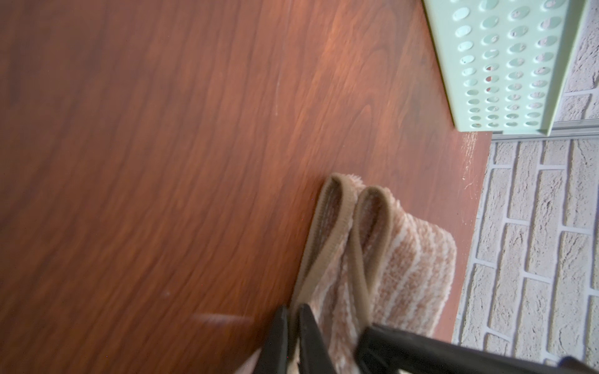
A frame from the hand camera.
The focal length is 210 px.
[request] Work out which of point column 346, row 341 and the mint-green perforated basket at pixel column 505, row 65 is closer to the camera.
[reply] Point column 346, row 341
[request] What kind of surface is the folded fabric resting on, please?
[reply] A reddish-brown wood-grain surface
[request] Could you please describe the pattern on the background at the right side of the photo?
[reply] It has a pattern of pale, whitish bricks separated by lighter lines.
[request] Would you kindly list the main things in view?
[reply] A folded cloth, a light green perforated container, a dark gripper
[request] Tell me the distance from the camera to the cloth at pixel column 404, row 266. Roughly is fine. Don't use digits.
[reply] Ten centimetres
